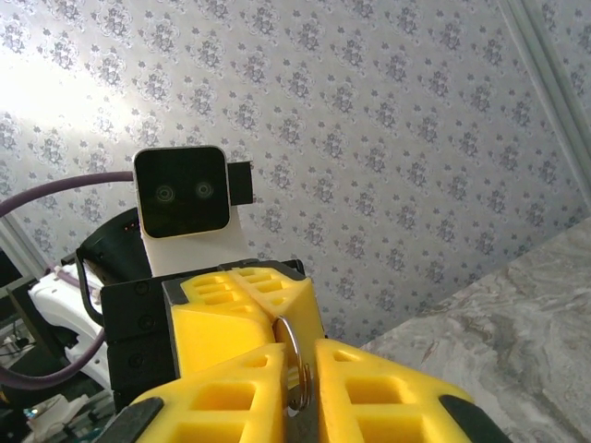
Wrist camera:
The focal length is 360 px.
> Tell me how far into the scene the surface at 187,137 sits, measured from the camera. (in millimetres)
Around 678 millimetres
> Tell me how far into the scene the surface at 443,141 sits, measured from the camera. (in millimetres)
Around 698 millimetres
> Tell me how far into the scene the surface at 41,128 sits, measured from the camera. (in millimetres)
Around 666 millimetres
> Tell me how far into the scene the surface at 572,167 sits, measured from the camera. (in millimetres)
Around 711 millimetres
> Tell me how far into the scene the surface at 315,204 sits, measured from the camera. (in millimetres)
Around 705 millimetres
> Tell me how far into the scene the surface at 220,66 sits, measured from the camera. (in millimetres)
Around 663 millimetres
